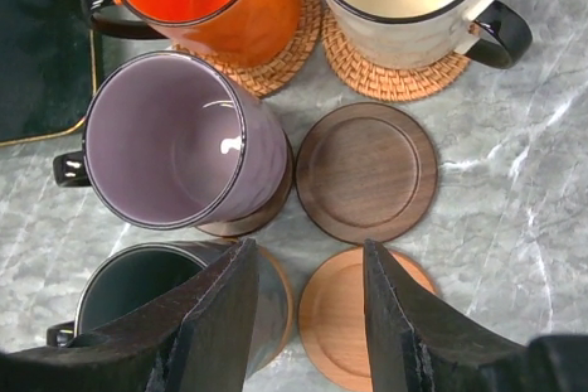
The distance separating the tan coaster at pixel (265, 78) and the brown coaster at pixel (365, 167) is roughly 3.5 inches.
The range from the camera to the tray is 14.7 inches.
For the brown coaster at pixel (365, 167), the width is 3.5 inches.
